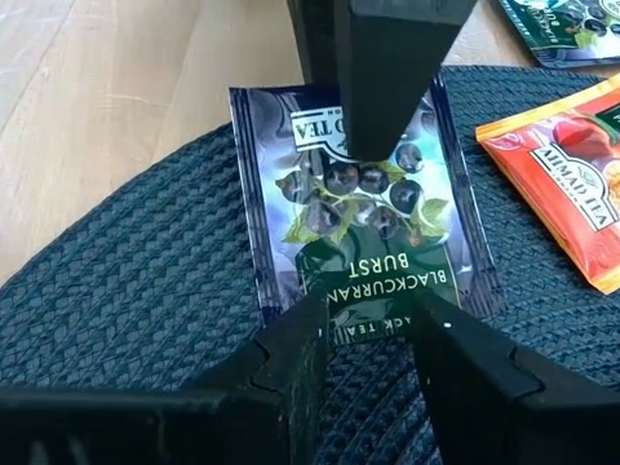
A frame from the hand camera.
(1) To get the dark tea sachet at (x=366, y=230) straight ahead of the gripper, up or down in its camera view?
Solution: Up.
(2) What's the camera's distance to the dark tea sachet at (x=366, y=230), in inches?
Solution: 4.2 inches.
